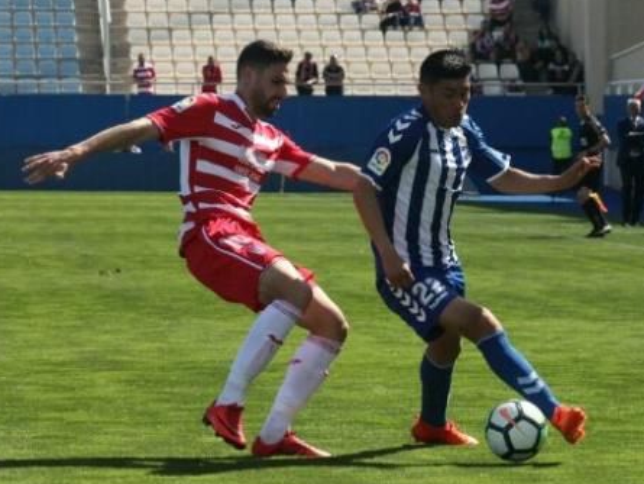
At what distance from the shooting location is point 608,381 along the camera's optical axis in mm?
14918

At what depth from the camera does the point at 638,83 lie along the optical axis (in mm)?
56698

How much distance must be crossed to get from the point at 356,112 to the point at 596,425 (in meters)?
49.5

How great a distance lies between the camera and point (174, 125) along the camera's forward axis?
36.7 ft

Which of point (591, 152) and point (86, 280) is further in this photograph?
point (86, 280)

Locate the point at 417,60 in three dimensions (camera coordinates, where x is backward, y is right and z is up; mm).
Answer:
(-66999, 2588, 4928)

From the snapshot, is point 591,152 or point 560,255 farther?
point 560,255

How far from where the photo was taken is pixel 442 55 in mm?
11277

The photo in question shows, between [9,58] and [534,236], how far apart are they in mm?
34518

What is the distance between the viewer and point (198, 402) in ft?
45.4

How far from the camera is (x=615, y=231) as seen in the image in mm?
36949

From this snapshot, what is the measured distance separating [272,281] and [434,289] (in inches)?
30.3

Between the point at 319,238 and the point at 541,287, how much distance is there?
11.3 metres

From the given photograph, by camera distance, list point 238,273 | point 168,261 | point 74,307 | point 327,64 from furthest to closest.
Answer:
point 327,64, point 168,261, point 74,307, point 238,273

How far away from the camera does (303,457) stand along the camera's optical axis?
11.1m

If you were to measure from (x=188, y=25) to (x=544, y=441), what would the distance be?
5818 centimetres

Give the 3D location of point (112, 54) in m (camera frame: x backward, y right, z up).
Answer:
(-67.99, -5.74, 5.13)

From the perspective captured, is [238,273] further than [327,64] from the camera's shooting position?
No

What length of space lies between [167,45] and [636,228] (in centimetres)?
3160

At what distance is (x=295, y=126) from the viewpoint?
61.4m

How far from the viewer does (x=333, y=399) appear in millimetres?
13816

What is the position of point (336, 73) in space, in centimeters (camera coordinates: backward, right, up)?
(-6215, 36, 424)

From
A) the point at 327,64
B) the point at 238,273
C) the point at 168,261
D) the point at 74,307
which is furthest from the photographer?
the point at 327,64
